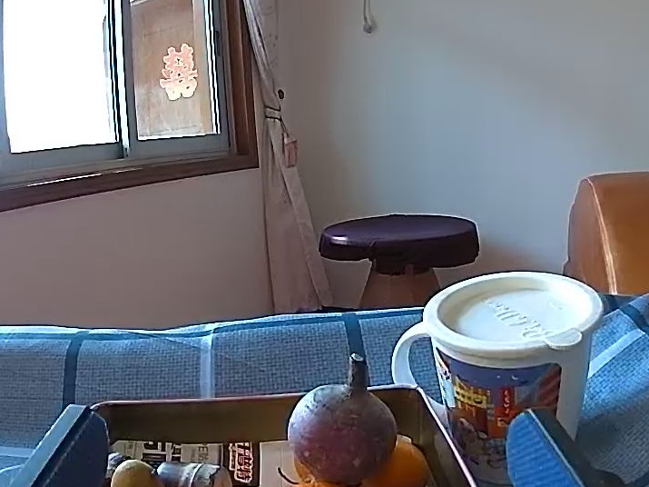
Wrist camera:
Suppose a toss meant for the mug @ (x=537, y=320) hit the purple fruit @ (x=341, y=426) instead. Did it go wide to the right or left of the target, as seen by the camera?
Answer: left
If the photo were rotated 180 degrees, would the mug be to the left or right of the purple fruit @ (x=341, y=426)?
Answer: left
